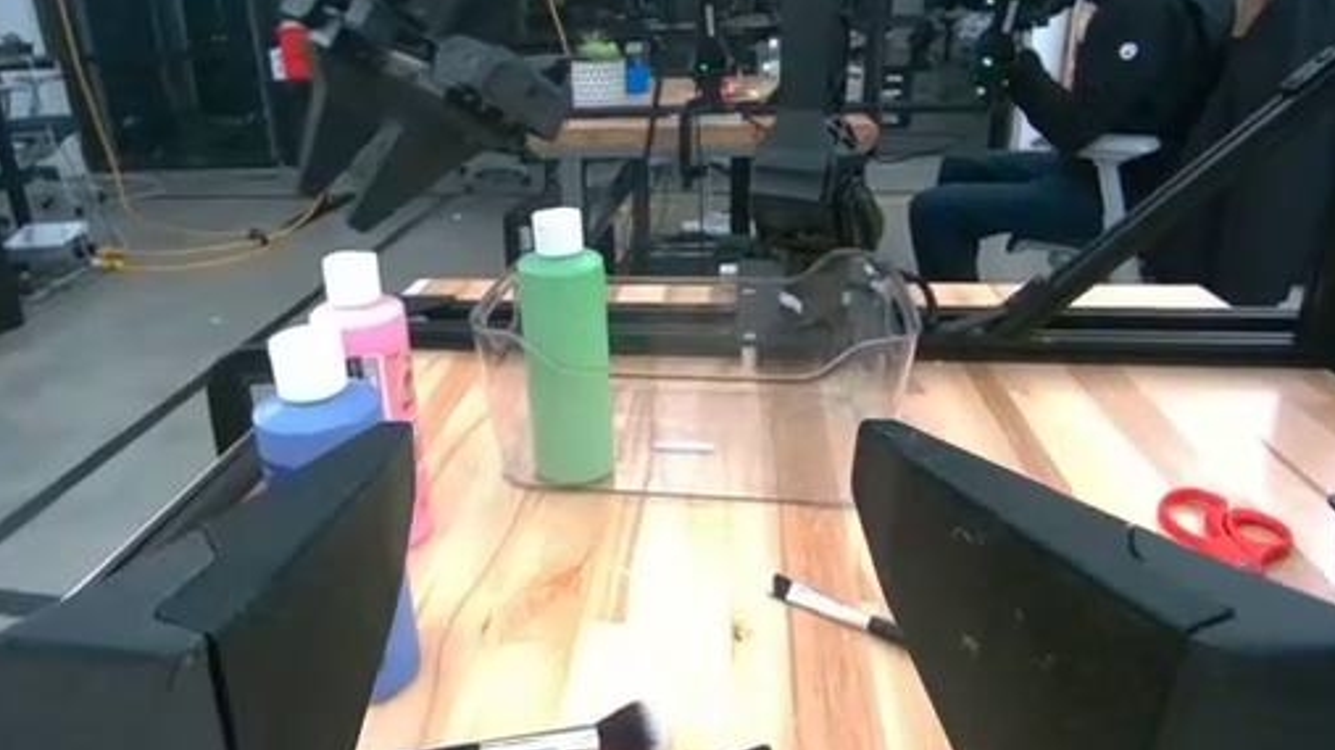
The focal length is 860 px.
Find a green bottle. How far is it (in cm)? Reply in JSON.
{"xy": [562, 272], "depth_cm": 46.5}
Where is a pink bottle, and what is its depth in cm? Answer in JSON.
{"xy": [369, 317], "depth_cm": 42.4}
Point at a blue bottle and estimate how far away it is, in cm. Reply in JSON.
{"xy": [322, 406], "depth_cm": 32.4}
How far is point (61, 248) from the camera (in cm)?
361.9
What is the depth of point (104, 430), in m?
2.426
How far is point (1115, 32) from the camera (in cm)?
172.5
